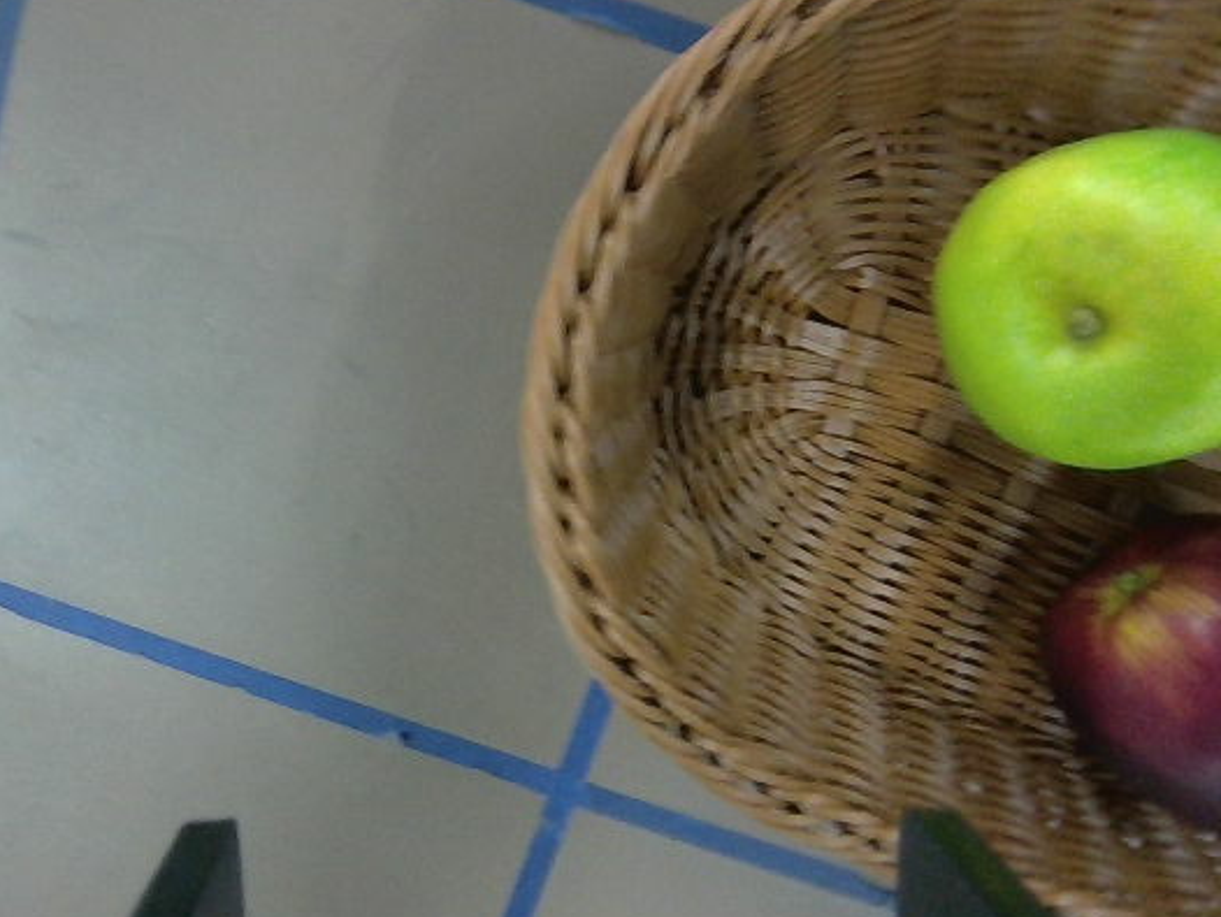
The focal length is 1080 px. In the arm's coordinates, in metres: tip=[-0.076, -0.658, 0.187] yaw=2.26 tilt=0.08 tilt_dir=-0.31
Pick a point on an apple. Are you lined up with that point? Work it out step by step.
Apple: at (1078, 263)
Where the gripper would land: (560, 606)
Error right in the image ≈ 0.117 m
Error up in the image ≈ 0.082 m
Image right, in the arm's axes = (cos(yaw), sin(yaw)) = (cos(2.26), sin(2.26)) = (-0.636, 0.772)
Image up, in the arm's axes = (-sin(yaw), cos(yaw)) = (-0.772, -0.636)
Move = error right × image right + error up × image up = 0.117 × (-0.636, 0.772) + 0.082 × (-0.772, -0.636) = (-0.138, 0.038) m
Goal = tip + move = (-0.076, -0.658) + (-0.138, 0.038) = (-0.214, -0.620) m
Distance to move = √((-0.138)² + 0.038²) = 0.143 m
Lined up (within 0.02 m)? 0.143 ≥ 0.02, so no
